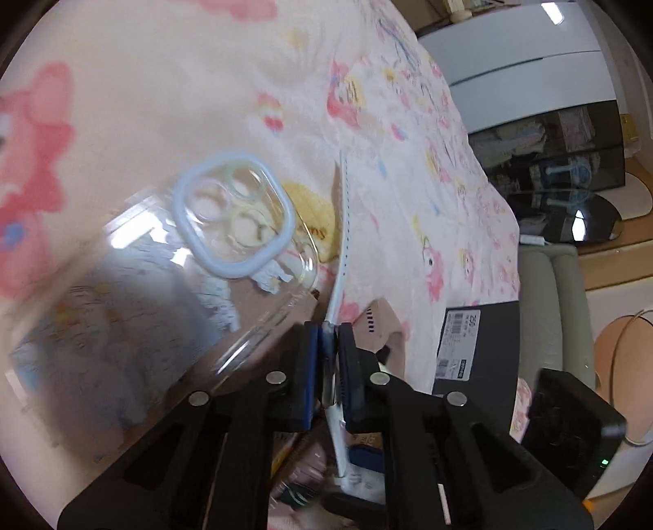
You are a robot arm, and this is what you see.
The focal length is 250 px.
**As seen in the photo, which lies farther from the camera: the surface at (423, 94) or the surface at (424, 303)?**
the surface at (423, 94)

**Based on this photo, what's the distance between the surface at (116, 239) and the surface at (294, 271)? [inches]**
3.2 inches

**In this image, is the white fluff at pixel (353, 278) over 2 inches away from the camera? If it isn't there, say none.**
none

